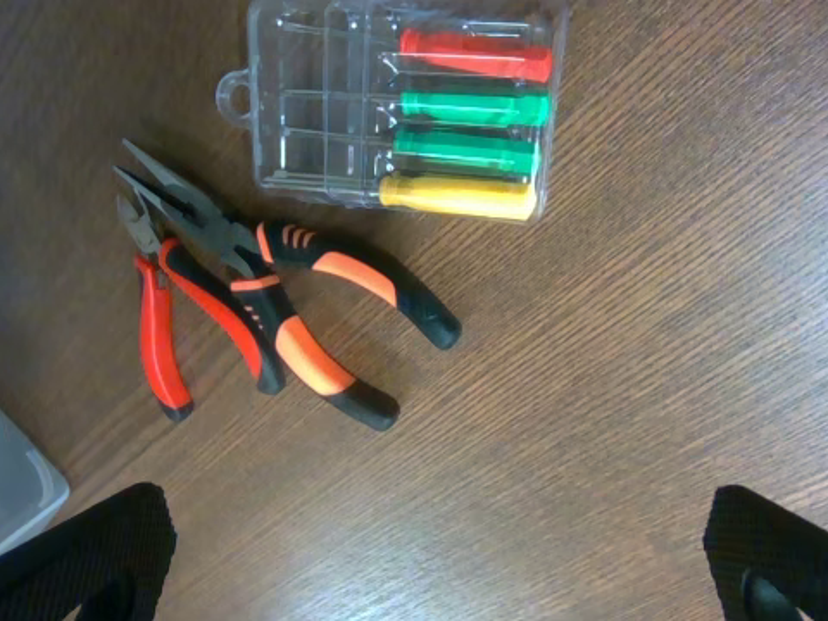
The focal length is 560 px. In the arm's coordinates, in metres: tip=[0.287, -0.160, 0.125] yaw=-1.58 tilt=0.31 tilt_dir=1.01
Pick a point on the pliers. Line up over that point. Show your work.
Pliers: pixel (252, 249)
Going straight down, the gripper lands at: (528, 309)
Error right in the image: about -0.112 m
Error up in the image: about 0.022 m
Image right, in the arm's axes = (cos(yaw), sin(yaw)) = (cos(-1.58), sin(-1.58)) = (-0.009, -1.000)
Image up, in the arm's axes = (-sin(yaw), cos(yaw)) = (1.000, -0.009)
Move = error right * image right + error up * image up = -0.112 * (-0.009, -1.000) + 0.022 * (1.000, -0.009) = (0.023, 0.112) m
Goal = tip + move = (0.287, -0.160) + (0.023, 0.112) = (0.310, -0.048) m
Distance to move = sqrt(0.023^2 + 0.112^2) = 0.114 m
Already lined up (within 0.02 m)? 0.114 >= 0.02, so no
